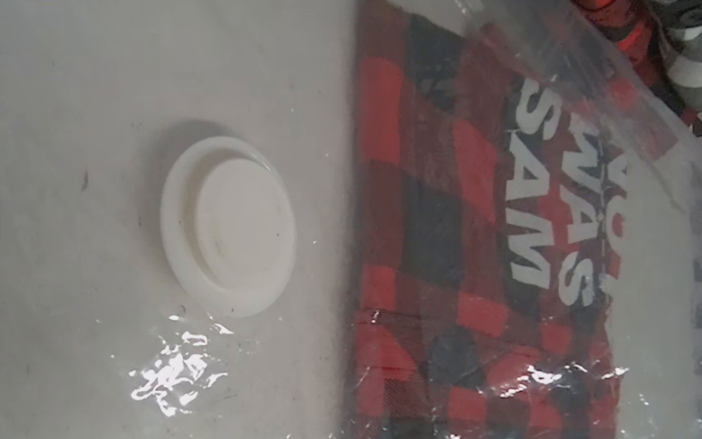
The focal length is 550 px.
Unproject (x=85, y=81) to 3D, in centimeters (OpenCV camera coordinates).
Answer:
(-7.8, -3.9, 15.4)

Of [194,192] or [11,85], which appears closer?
[11,85]

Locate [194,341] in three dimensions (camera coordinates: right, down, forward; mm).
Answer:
(-51, 37, 172)

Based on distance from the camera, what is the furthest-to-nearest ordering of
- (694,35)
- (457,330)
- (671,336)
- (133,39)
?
(671,336), (694,35), (457,330), (133,39)

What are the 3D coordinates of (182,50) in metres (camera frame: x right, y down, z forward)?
(-0.056, -0.052, 0.182)

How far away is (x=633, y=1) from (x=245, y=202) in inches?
12.48

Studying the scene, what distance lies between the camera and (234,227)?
18.1 cm

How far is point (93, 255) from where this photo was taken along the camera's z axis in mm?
149

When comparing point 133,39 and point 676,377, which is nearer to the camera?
point 133,39

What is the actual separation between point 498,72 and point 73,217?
0.777 ft

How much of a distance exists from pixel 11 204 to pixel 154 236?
0.146 feet

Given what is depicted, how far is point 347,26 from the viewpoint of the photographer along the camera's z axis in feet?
0.795

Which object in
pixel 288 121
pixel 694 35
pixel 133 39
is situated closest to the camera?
pixel 133 39

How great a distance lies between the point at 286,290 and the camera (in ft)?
0.661

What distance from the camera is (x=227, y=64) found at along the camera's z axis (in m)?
0.195

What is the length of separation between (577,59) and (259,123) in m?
0.257

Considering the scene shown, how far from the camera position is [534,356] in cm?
31.4

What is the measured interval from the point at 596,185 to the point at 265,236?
0.879 feet

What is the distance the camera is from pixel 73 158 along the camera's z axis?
0.148 meters

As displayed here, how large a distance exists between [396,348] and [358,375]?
0.84 inches

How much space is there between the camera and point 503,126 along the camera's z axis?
0.314m

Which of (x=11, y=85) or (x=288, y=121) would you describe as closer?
(x=11, y=85)

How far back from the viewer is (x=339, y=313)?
22.1 centimetres
